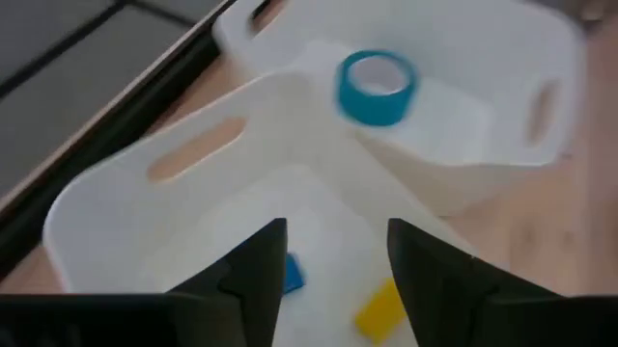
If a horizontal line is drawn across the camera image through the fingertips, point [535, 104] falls above it.
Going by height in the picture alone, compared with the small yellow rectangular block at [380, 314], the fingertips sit higher.
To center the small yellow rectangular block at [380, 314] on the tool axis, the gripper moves 2.7 centimetres to the right and 7.0 centimetres down.
